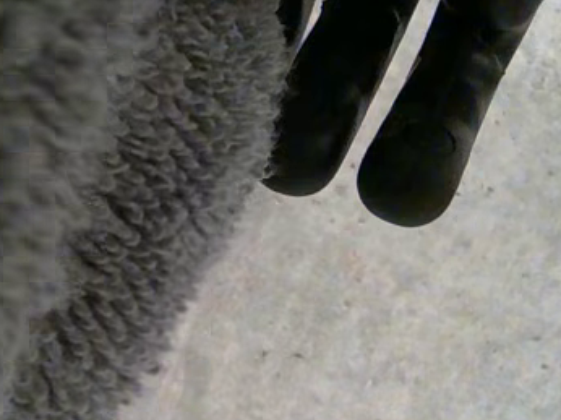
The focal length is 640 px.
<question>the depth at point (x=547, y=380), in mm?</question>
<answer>Approx. 635 millimetres.</answer>
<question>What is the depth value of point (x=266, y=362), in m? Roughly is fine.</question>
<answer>Approx. 0.70 metres.</answer>
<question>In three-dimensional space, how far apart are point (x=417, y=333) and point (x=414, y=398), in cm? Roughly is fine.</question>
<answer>Approx. 7 centimetres.</answer>
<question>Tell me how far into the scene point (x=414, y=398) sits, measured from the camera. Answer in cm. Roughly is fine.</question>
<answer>Approx. 66 centimetres.</answer>
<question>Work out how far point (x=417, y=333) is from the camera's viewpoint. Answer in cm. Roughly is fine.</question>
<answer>Approx. 67 centimetres.</answer>
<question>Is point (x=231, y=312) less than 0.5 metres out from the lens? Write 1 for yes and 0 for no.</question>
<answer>0</answer>
